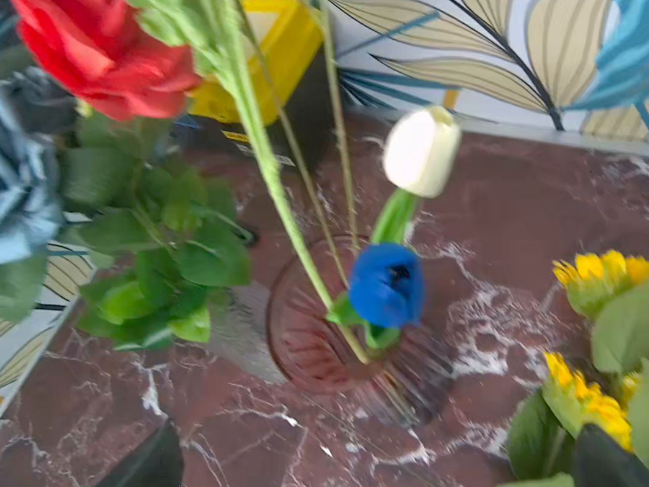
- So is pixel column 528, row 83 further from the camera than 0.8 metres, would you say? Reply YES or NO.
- NO.
